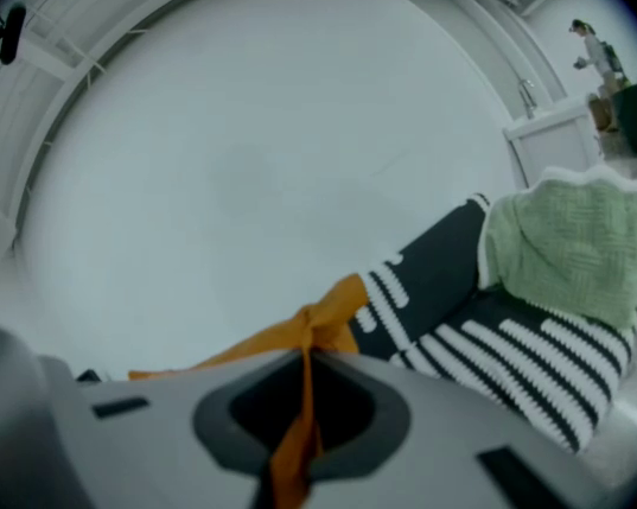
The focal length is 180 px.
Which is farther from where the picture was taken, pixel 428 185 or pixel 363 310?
pixel 428 185

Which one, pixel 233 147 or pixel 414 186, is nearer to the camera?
pixel 233 147

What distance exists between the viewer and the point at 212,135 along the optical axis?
0.54 meters

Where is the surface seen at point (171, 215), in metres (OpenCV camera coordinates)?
(-0.558, -0.156, 0.551)

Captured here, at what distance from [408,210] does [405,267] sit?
0.719 ft

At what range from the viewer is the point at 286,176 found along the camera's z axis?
1.899ft

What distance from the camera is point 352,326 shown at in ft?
1.80

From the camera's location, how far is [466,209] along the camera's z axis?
593mm

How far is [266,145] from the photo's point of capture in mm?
560

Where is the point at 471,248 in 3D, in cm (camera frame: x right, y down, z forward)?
(56.8, -2.7, 55.8)

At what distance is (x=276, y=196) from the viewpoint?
22.97 inches

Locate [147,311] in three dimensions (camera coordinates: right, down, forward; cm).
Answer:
(-75.5, 24.9, 57.2)

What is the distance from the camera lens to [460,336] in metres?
0.45

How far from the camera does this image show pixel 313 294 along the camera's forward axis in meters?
0.63

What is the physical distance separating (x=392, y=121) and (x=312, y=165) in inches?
14.67

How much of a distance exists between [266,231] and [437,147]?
76.3 centimetres

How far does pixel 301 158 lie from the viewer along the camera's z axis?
57.7 cm

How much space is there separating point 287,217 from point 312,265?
0.18m

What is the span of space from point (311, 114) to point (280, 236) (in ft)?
1.52

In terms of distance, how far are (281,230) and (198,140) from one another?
485 millimetres

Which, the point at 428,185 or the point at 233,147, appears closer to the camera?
the point at 233,147
